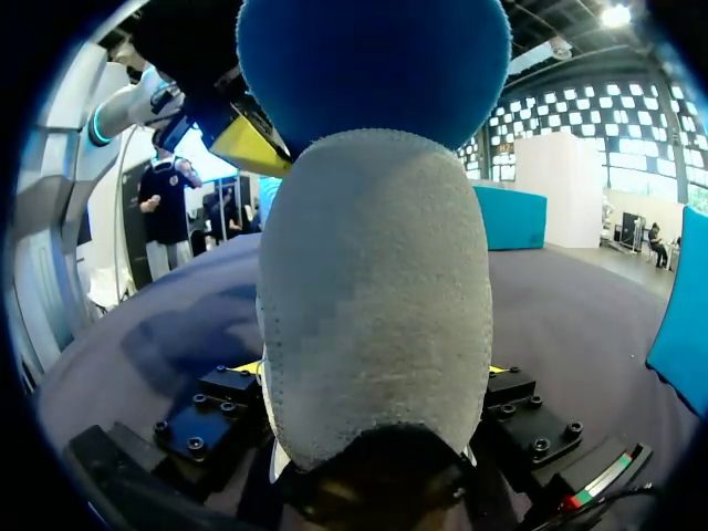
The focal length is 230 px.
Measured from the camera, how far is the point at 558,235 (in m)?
3.718

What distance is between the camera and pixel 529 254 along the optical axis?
42.7 cm

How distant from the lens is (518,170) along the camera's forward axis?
4.340 m

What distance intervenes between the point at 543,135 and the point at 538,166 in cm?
77.2

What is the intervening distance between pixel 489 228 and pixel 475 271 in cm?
46.4

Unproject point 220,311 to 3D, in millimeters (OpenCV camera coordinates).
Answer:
(-173, 46, 228)

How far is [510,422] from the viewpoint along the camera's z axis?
0.168 feet

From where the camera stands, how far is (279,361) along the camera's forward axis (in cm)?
5.3

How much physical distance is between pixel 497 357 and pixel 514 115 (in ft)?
21.257

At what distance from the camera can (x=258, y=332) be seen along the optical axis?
192 mm

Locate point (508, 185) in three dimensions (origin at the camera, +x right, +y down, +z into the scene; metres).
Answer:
(3.489, -2.172, 4.807)

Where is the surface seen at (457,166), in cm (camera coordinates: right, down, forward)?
(2.4, -2.9, 5.7)

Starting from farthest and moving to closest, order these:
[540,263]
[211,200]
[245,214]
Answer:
[245,214] > [211,200] > [540,263]

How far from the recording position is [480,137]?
5290mm

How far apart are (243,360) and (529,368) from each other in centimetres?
21.4

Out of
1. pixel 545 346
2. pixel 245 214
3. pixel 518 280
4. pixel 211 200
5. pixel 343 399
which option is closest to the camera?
pixel 343 399

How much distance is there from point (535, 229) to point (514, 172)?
563.3 cm

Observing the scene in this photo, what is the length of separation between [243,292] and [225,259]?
26.5 cm

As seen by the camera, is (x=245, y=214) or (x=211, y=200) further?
(x=245, y=214)

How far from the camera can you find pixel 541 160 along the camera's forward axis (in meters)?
3.632

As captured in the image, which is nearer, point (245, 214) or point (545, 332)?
point (545, 332)

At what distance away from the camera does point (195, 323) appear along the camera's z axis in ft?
0.649

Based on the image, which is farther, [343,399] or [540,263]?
[540,263]
